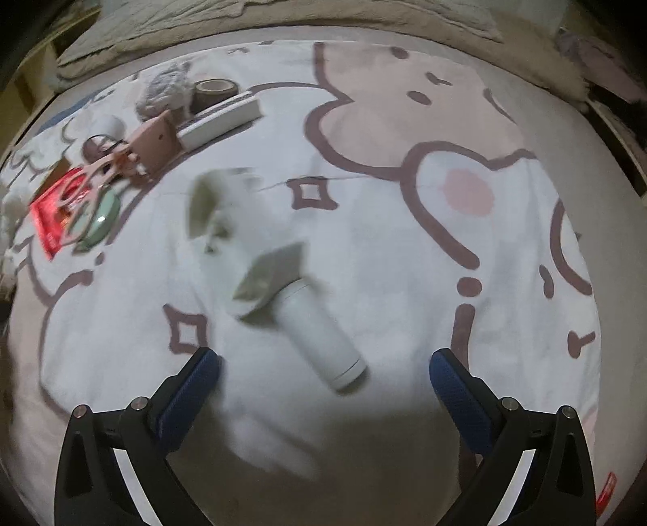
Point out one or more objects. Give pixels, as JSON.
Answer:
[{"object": "rumpled beige quilt", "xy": [282, 16]}]

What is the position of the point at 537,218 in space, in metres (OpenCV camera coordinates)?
(0.155, -0.044, 0.130)

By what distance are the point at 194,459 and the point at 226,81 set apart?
0.26 m

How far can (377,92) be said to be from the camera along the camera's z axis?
0.570 feet

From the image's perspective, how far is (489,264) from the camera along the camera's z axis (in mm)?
120

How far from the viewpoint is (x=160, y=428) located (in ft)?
0.18

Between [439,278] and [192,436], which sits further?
[439,278]

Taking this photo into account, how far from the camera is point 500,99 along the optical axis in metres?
0.22

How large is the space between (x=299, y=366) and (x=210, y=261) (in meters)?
0.06

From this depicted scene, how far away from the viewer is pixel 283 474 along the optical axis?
0.272 ft

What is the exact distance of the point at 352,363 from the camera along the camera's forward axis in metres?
0.10

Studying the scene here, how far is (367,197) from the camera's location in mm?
133

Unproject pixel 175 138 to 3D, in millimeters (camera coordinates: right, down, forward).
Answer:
(-113, -106, 141)

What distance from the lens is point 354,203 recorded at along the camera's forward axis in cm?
13.1

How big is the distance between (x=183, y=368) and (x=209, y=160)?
5.20 inches

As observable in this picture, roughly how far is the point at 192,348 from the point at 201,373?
1.9 centimetres

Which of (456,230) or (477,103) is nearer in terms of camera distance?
(456,230)

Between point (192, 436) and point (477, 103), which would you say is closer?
point (192, 436)
